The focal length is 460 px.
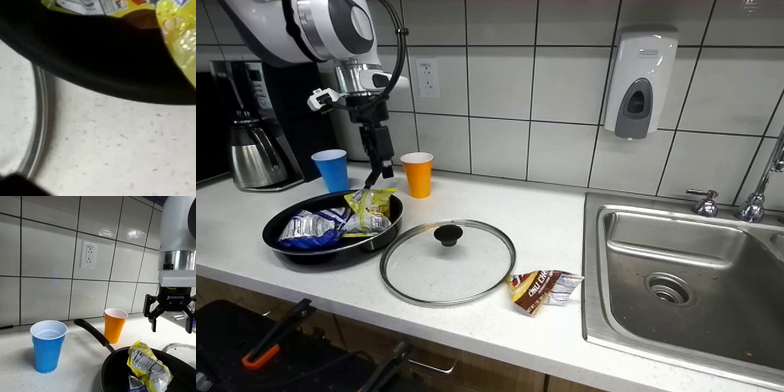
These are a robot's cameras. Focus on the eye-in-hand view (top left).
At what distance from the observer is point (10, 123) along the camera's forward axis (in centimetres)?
33.2

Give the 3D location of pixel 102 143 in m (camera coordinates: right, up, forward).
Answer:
(0.002, -0.032, 0.338)

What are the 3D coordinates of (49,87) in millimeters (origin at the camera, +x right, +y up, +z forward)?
(-34, 7, 320)

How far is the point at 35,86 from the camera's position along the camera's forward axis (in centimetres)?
31.9

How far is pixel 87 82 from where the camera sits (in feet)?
0.83

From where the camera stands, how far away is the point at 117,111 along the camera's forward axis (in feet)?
1.07

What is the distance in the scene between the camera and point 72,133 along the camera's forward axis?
0.34 meters

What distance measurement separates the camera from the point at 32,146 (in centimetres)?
33.7

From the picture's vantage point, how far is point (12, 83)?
0.32 metres

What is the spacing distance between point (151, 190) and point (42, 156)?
3.30 inches

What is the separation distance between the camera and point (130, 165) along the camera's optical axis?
34.5cm

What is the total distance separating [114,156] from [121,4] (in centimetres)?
13.3

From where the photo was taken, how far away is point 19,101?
1.063 ft

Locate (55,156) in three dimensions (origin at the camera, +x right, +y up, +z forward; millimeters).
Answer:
(-32, -43, 344)
